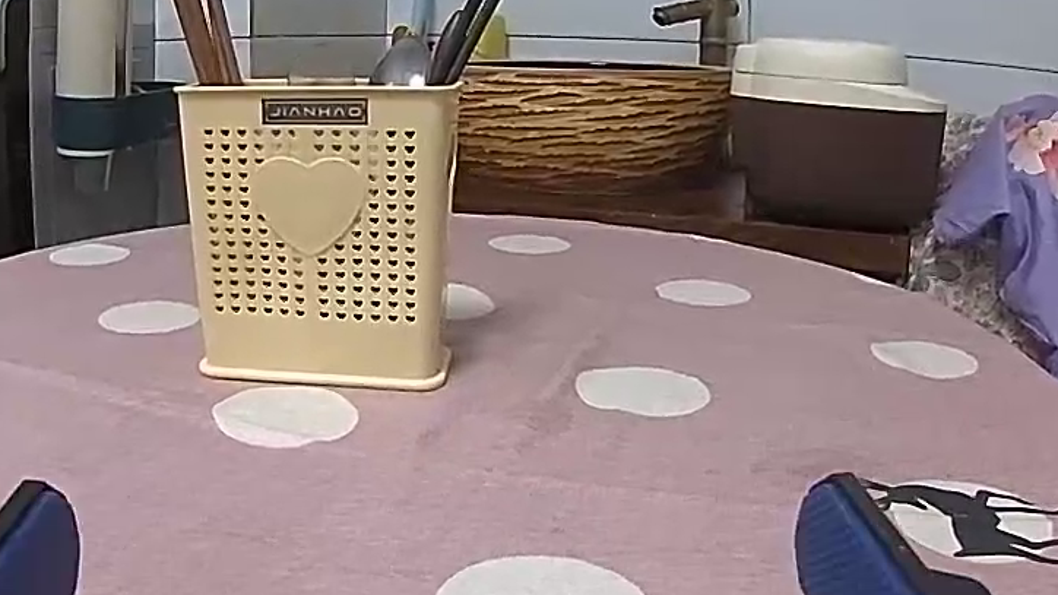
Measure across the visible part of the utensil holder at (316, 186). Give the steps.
Physical size ≈ 13.1 cm
Opposite edges: (192, 230), (446, 238)
Apparent size = √((446 - 192)² + (238 - 230)²) = 254 px
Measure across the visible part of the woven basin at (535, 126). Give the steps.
Physical size ≈ 13.6 cm
Opposite edges: (592, 187), (595, 64)
Apparent size = √((595 - 592)² + (187 - 64)²) = 123 px
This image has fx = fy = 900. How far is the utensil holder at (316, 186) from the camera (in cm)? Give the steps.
Distance = focal length × physical size / apparent size = 900 × 13.1 / 254 = 46.4 cm
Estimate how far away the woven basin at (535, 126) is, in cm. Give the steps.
Distance = focal length × physical size / apparent size = 900 × 13.6 / 123 = 99.5 cm
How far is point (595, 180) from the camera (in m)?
0.99
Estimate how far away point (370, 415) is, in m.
0.42
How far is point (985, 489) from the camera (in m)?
0.33
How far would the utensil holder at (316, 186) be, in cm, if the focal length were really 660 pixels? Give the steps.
Distance = focal length × physical size / apparent size = 660 × 13.1 / 254 = 34.0 cm
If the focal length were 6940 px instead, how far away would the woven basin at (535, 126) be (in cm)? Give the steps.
Distance = focal length × physical size / apparent size = 6940 × 13.6 / 123 = 767.3 cm
